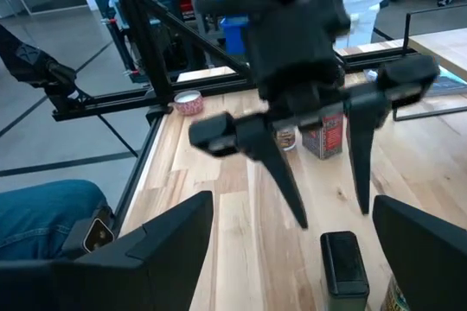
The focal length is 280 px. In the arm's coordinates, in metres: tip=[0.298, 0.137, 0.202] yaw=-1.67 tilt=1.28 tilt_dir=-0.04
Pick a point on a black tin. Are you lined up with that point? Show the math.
Black tin: pixel (344, 264)
Where the gripper would land if lowered straight down: below the image
Error right in the image ≈ 0.029 m
Error up in the image ≈ 0.051 m
Image right, in the arm's axes = (cos(yaw), sin(yaw)) = (cos(-1.67), sin(-1.67)) = (-0.099, -0.995)
Image up, in the arm's axes = (-sin(yaw), cos(yaw)) = (0.995, -0.099)
Move = error right × image right + error up × image up = 0.029 × (-0.099, -0.995) + 0.051 × (0.995, -0.099) = (0.048, -0.034) m
Goal = tip + move = (0.298, 0.137) + (0.048, -0.034) = (0.346, 0.103) m
Length of the move = √(0.048² + (-0.034)²) = 0.059 m
Lined up (within 0.02 m)? 0.059 ≥ 0.02, so no
